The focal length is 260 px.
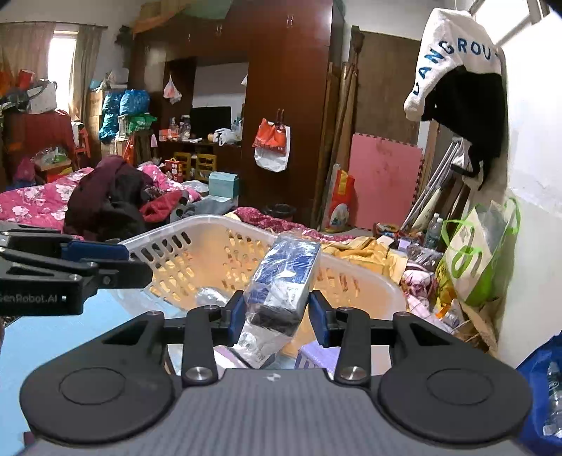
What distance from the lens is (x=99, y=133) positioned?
8.338 ft

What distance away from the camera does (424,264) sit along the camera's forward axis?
108.5 centimetres

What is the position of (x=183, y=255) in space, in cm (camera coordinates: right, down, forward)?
(-12.6, 2.7, 33.7)

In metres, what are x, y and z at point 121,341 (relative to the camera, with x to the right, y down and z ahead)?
(-0.051, 0.034, 0.069)

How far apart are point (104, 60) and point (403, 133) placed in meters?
3.930

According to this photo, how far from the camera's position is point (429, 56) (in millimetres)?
708

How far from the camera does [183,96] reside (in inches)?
110.92

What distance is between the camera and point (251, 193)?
2550mm

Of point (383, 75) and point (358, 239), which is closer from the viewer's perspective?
point (358, 239)

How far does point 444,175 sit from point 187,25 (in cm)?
296.5

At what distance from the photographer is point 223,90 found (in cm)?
274.8

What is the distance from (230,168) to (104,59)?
2627mm

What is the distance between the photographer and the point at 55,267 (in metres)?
0.097

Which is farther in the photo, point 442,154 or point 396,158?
point 396,158

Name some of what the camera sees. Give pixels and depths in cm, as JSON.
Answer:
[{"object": "blue-and-white plastic-wrapped pack", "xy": [281, 281], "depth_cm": 13.4}, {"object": "white slotted basket", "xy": [351, 277], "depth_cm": 28.2}]

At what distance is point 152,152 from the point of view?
278.0 centimetres

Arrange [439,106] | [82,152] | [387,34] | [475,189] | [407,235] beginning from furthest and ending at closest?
[82,152] > [387,34] > [407,235] > [475,189] > [439,106]

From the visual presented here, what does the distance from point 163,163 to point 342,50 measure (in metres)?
2.254
